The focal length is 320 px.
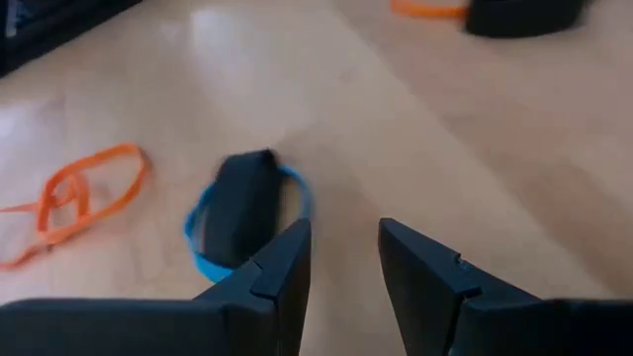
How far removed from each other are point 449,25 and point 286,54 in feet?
0.30

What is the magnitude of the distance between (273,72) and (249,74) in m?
0.01

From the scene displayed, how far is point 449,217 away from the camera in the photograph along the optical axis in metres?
0.12

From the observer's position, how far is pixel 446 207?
4.91 inches

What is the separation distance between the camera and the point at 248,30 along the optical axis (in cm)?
20.8

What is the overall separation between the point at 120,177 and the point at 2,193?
8.8 centimetres

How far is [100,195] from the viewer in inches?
6.88

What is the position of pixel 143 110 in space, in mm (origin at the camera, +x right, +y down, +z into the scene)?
(-109, -44, 198)

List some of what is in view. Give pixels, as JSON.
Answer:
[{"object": "black band", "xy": [237, 202]}, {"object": "blue rubber band", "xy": [213, 270]}]

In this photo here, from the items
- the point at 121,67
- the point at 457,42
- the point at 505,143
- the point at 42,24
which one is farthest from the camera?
the point at 42,24

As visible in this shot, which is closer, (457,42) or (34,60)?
(457,42)

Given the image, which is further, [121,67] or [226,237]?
[121,67]

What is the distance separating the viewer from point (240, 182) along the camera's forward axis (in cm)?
13.3

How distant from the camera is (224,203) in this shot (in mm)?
130

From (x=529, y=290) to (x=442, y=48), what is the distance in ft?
0.38

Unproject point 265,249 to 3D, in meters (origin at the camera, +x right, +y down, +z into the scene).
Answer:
(-0.013, 0.017, 0.080)

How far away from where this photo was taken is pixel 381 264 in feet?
0.40

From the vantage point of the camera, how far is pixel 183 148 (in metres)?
0.17
